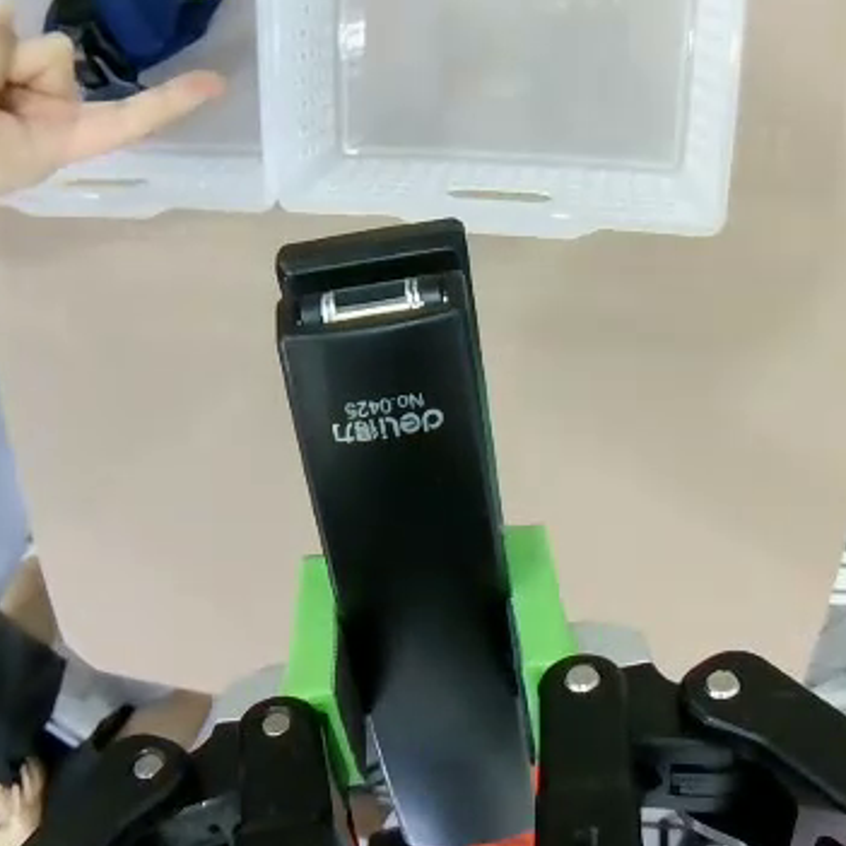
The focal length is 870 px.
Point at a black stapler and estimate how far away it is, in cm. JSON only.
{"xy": [398, 504], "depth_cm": 13.1}
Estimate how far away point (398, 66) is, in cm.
45.3
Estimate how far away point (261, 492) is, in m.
0.55
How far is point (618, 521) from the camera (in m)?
0.54
